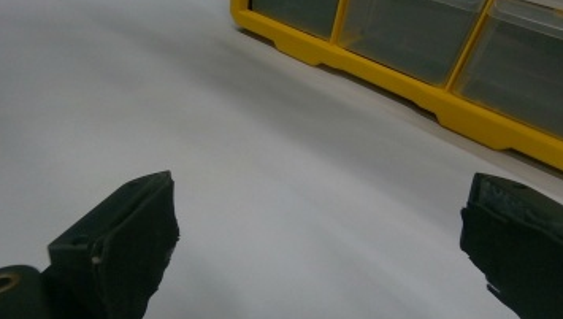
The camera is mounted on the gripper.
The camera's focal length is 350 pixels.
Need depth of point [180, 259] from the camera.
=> 6.6 inches
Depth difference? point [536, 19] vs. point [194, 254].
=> 2.5 inches
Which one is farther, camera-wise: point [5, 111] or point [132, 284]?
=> point [5, 111]
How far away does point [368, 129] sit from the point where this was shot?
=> 11.2 inches
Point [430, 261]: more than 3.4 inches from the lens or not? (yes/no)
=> yes
